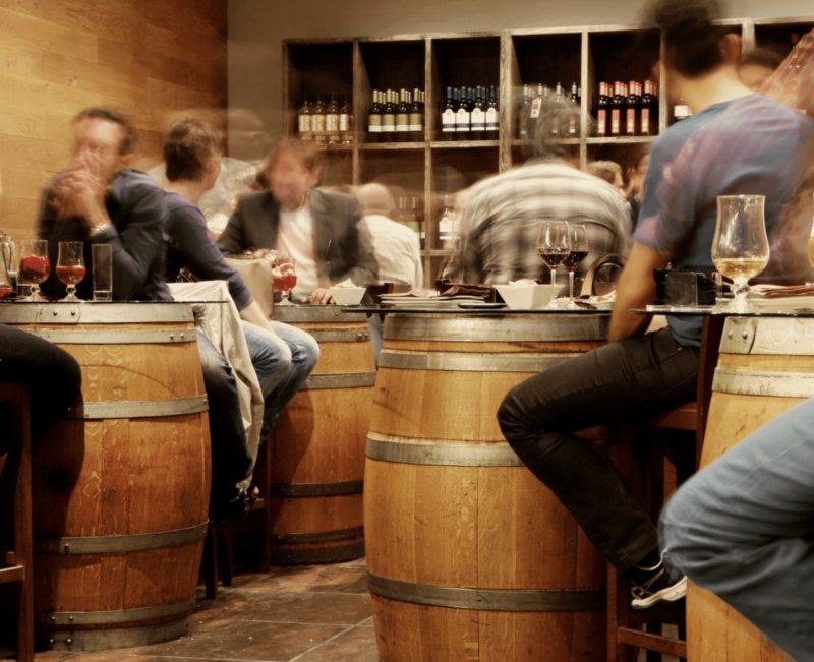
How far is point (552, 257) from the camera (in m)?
3.145
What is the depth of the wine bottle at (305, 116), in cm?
790.2
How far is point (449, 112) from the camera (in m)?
7.664
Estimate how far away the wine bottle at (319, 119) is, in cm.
785.9
